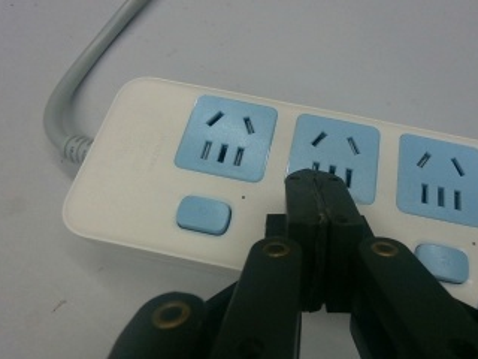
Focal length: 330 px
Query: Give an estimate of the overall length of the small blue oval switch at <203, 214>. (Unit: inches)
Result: 0.7in
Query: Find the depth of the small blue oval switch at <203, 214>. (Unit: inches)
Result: 4.4in
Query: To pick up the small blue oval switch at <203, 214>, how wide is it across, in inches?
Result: 0.4in
